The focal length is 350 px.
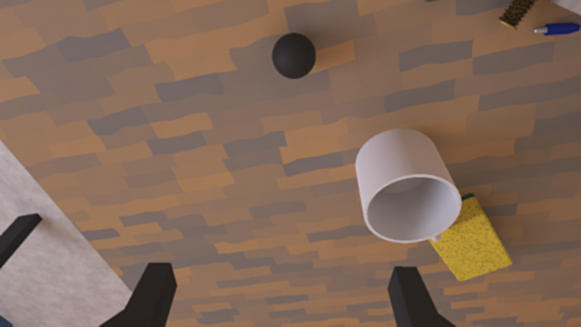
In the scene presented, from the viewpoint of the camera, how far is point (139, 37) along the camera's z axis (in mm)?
332

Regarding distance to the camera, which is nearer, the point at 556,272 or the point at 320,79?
the point at 320,79

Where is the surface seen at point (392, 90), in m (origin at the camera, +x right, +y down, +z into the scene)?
(0.103, -0.073, 0.352)

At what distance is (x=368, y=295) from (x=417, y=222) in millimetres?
234

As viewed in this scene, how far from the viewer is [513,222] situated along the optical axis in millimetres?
453

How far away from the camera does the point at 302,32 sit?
0.323 m

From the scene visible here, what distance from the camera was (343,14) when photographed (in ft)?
1.024

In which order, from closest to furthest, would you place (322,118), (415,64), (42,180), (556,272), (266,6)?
(266,6) < (415,64) < (322,118) < (42,180) < (556,272)

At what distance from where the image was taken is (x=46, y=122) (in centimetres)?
39.4

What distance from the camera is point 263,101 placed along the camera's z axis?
0.366 metres

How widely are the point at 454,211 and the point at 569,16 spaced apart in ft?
0.644

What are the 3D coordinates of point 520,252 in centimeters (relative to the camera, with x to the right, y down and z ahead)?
(31.9, 12.4, 48.7)

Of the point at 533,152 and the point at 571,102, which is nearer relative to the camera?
the point at 571,102

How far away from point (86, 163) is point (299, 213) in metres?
0.270

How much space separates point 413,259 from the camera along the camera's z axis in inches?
19.89

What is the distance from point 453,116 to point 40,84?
17.02 inches

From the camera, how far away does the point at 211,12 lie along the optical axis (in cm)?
31.6

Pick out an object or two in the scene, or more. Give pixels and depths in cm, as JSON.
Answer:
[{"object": "mug", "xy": [406, 198], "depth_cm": 41.5}, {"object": "ball", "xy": [293, 55], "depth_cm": 29.7}, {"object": "plug", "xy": [557, 28], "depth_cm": 30.2}, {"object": "sponge", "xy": [471, 242], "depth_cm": 42.2}]
